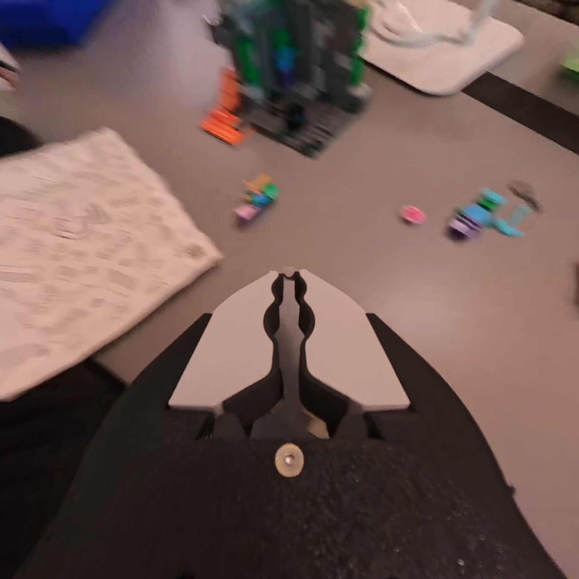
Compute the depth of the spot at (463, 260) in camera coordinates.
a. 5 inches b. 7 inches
b

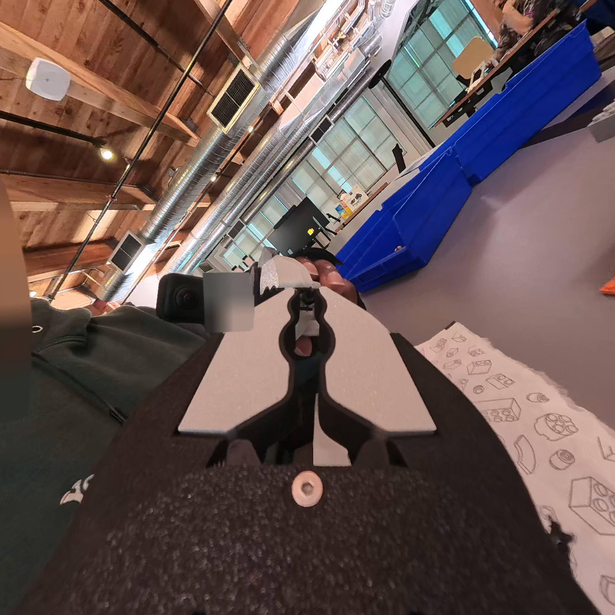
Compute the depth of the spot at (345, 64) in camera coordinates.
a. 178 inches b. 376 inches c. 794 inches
a

